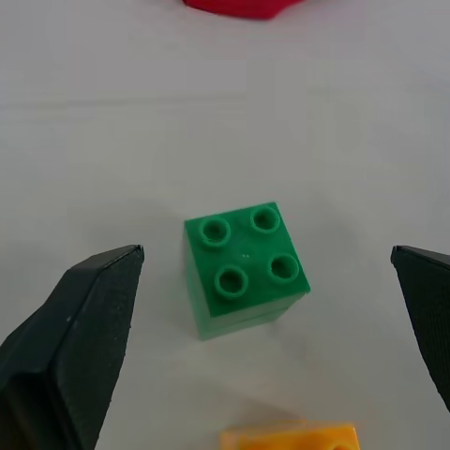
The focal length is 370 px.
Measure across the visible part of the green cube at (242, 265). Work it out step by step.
Actual span ≈ 3.8 cm
Edge pixels: (229, 212), (257, 323)
Span in pixels = sqrt((257 - 229)^2 + (323 - 212)^2) = 114 px
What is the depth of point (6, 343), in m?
0.060
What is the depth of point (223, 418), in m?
0.116
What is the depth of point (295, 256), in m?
0.114
